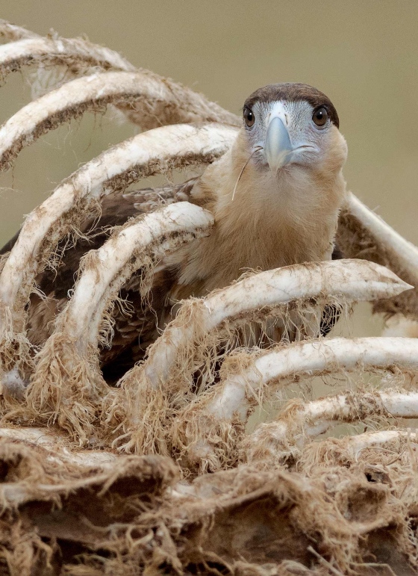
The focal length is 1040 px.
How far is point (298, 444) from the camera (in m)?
0.575
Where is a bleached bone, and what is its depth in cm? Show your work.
Position in the image: (239, 309)
Opposite edges: (116, 401), (369, 262)
Size in pixels = sqrt((369 - 116)^2 + (401 - 262)^2) = 289 px
Real size ≈ 17.0 cm
Depth = focal length * real size / size in pixels = 1040 * 17.0 / 289 = 61.2 cm
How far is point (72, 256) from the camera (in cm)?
75.1
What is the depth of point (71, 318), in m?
0.595
